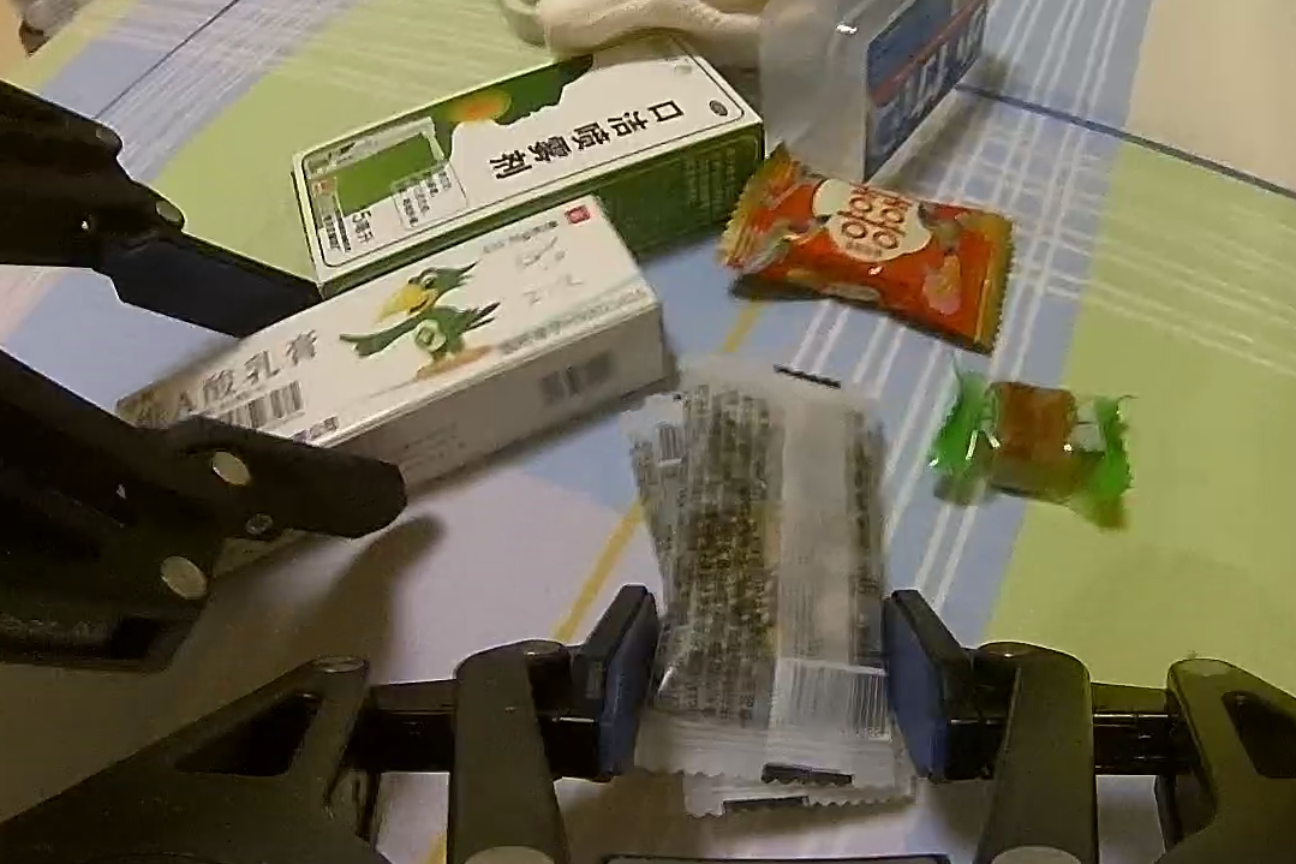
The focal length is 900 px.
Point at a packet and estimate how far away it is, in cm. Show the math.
Pixel: (924, 261)
Opposite edges: (737, 202), (1004, 287)
Apparent size = sqrt((1004 - 737)^2 + (287 - 202)^2) = 280 px
Physical size: about 6.8 cm
Distance from the camera = focal length * physical size / apparent size = 900 * 6.8 / 280 = 21.9 cm
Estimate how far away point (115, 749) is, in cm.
14.7
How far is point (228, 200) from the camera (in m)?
0.242
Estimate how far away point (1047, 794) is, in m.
0.068
